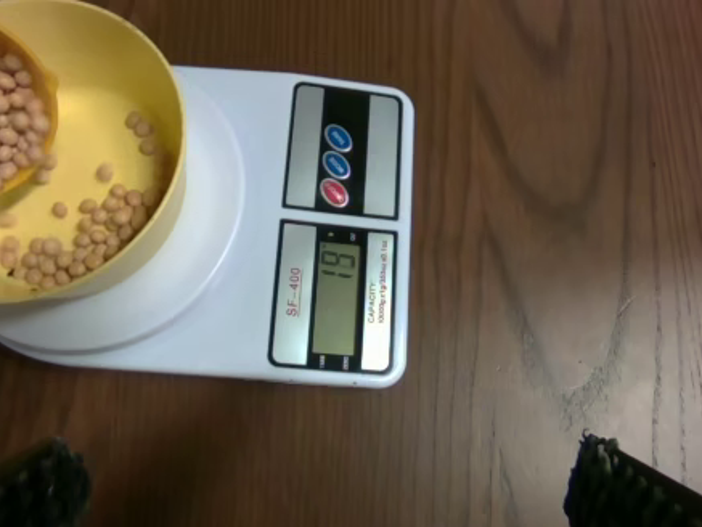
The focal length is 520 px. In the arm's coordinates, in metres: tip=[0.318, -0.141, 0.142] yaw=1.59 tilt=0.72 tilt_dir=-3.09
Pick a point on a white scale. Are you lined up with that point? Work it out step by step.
White scale: at (265, 298)
Going straight down, the gripper lands at: (336, 447)
Error right in the picture ~ -0.033 m
Error up in the picture ~ 0.065 m
Picture right, in the arm's axes = (cos(yaw), sin(yaw)) = (cos(1.59), sin(1.59)) = (-0.019, 1.000)
Picture up, in the arm's axes = (-sin(yaw), cos(yaw)) = (-1.000, -0.019)
Move = error right * picture right + error up * picture up = -0.033 * (-0.019, 1.000) + 0.065 * (-1.000, -0.019) = (-0.064, -0.034) m
New position = tip + move = (0.318, -0.141) + (-0.064, -0.034) = (0.254, -0.175) m
Length of the move = sqrt((-0.064)**2 + (-0.034)**2) = 0.072 m
Lined up (within 0.02 m)? 0.072 >= 0.02, so no
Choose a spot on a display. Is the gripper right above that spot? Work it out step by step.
Display: at (336, 254)
Going straight down, the gripper lands at: (336, 447)
Error right in the picture ~ 0.000 m
Error up in the picture ~ 0.087 m
Picture right, in the arm's axes = (cos(yaw), sin(yaw)) = (cos(1.59), sin(1.59)) = (-0.019, 1.000)
Picture up, in the arm's axes = (-sin(yaw), cos(yaw)) = (-1.000, -0.019)
Move = error right * picture right + error up * picture up = 0.000 * (-0.019, 1.000) + 0.087 * (-1.000, -0.019) = (-0.087, -0.002) m
New position = tip + move = (0.318, -0.141) + (-0.087, -0.002) = (0.231, -0.143) m
Length of the move = sqrt((-0.087)**2 + (-0.002)**2) = 0.087 m
Lined up (within 0.02 m)? 0.087 >= 0.02, so no
